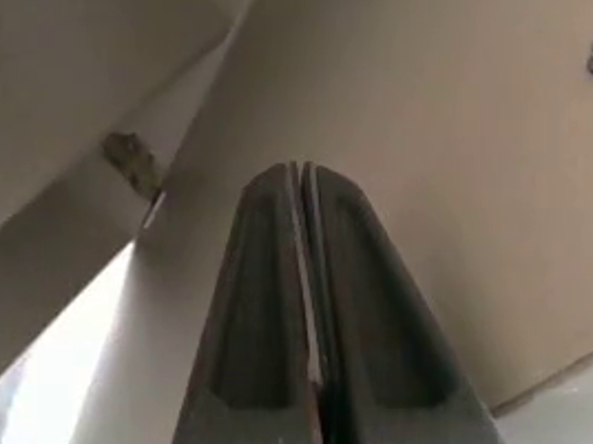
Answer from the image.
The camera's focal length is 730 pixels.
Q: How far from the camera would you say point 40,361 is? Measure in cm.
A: 70.5
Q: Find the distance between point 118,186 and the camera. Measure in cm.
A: 68.5
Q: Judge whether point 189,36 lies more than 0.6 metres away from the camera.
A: no
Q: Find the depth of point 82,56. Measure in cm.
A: 42.3
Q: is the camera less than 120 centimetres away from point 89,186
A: yes
